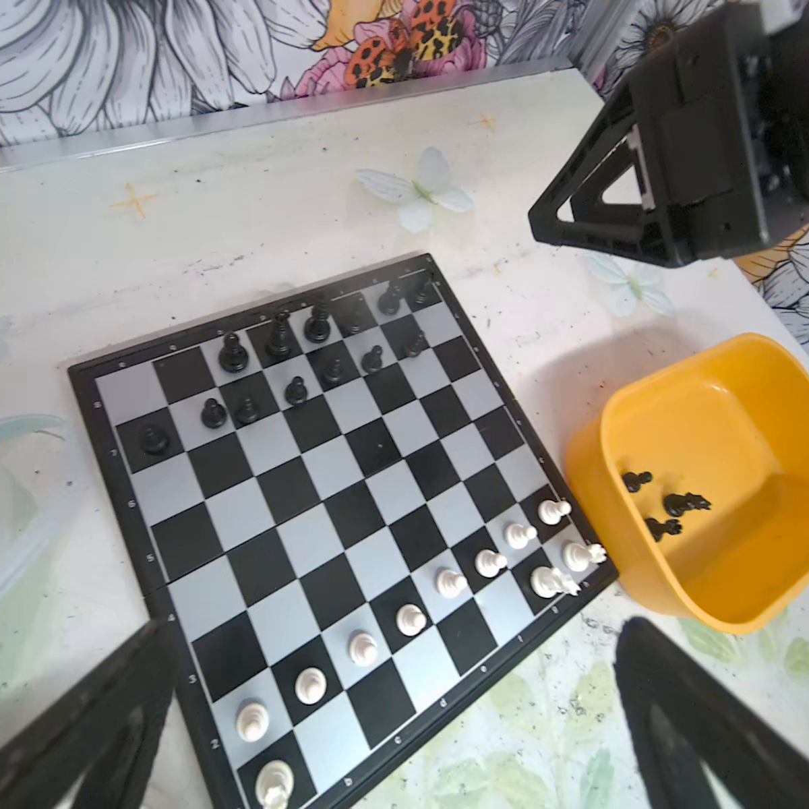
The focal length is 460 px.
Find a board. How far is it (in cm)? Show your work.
Pixel: (328, 504)
Opposite edges: (148, 606), (555, 467)
Apparent size = √((555 − 148)² + (606 − 467)²) = 430 px
Real size ≈ 28.4 cm
Depth = focal length × real size ÷ apparent size = 460 × 28.4 ÷ 430 = 30.4 cm
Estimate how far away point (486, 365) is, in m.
0.375
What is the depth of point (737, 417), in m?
0.443
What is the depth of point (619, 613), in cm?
34.1
